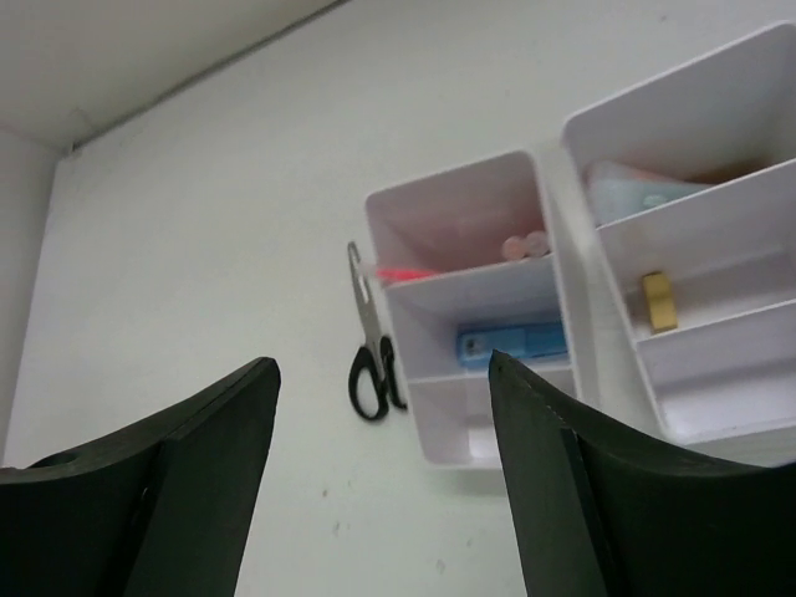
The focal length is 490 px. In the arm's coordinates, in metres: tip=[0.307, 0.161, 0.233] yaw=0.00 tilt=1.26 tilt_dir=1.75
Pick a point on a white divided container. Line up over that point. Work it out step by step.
White divided container: pixel (714, 121)
Where the gripper would land: (553, 421)
Offset right in the picture: about 0.113 m
Offset up in the picture: about 0.119 m
Picture right, in the arm's axes = (cos(yaw), sin(yaw)) = (cos(0.00), sin(0.00)) = (1.000, 0.000)
Picture up, in the arm's axes = (-sin(yaw), cos(yaw)) = (0.000, 1.000)
Move = offset right * picture right + offset up * picture up = 0.113 * (1.000, 0.000) + 0.119 * (0.000, 1.000) = (0.113, 0.119) m
Goal = tip + move = (0.307, 0.161) + (0.113, 0.119) = (0.420, 0.280) m
Length of the move = sqrt(0.113^2 + 0.119^2) = 0.164 m
Lined up to begin with (within 0.02 m)? 0.164 >= 0.02, so no
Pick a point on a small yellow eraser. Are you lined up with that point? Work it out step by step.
Small yellow eraser: pixel (656, 285)
Where the gripper would land: (553, 421)
Offset right in the picture: about 0.075 m
Offset up in the picture: about 0.073 m
Picture right, in the arm's axes = (cos(yaw), sin(yaw)) = (cos(0.00), sin(0.00)) = (1.000, 0.000)
Picture up, in the arm's axes = (-sin(yaw), cos(yaw)) = (0.000, 1.000)
Move = offset right * picture right + offset up * picture up = 0.075 * (1.000, 0.000) + 0.073 * (0.000, 1.000) = (0.075, 0.073) m
Goal = tip + move = (0.307, 0.161) + (0.075, 0.073) = (0.382, 0.234) m
Length of the move = sqrt(0.075^2 + 0.073^2) = 0.105 m
Lined up (within 0.02 m)? 0.105 >= 0.02, so no
